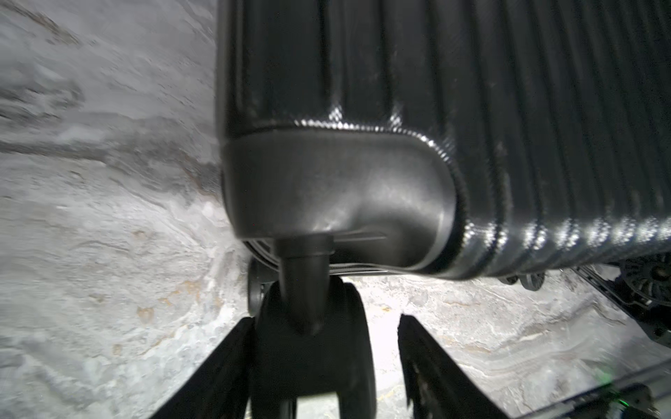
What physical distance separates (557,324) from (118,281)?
616 millimetres

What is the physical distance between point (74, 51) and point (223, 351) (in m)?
0.337

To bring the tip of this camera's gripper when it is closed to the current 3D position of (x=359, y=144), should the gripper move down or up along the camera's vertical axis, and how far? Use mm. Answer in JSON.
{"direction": "up", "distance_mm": 65}

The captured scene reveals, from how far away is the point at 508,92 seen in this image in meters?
0.081

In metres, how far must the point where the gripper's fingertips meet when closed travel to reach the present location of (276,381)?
0.031

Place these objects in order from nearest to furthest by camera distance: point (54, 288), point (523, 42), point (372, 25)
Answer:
1. point (372, 25)
2. point (523, 42)
3. point (54, 288)

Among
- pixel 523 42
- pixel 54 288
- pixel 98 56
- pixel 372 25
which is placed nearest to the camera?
pixel 372 25

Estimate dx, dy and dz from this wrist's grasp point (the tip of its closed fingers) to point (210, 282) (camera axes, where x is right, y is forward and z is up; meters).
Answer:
(-0.129, 0.153, -0.029)

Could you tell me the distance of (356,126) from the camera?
6.2 centimetres

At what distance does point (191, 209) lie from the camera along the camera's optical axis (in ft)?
0.823

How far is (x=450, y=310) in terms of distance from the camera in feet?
1.090

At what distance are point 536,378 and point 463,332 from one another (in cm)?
15.8

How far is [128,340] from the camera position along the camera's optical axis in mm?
222

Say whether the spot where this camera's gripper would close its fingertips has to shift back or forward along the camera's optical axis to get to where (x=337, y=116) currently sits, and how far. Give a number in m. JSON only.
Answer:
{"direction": "back", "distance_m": 0.035}

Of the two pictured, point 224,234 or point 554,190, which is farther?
point 224,234

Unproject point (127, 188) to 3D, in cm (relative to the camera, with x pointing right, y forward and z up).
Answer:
(-20.6, 23.6, 1.3)

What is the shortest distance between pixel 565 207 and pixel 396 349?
27.9 cm

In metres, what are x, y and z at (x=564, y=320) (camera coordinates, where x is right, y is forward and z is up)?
(0.393, 0.397, -0.187)

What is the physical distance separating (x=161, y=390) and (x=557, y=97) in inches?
13.85

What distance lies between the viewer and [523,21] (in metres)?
0.089

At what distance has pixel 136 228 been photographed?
23.4cm

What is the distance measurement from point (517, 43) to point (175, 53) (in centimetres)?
32.1

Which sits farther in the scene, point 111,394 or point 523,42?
point 111,394

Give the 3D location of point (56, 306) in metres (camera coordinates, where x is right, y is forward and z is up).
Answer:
(-0.248, 0.210, -0.087)

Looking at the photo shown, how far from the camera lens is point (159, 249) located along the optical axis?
0.780 ft

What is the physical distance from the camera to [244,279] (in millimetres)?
258

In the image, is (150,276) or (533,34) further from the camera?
(150,276)
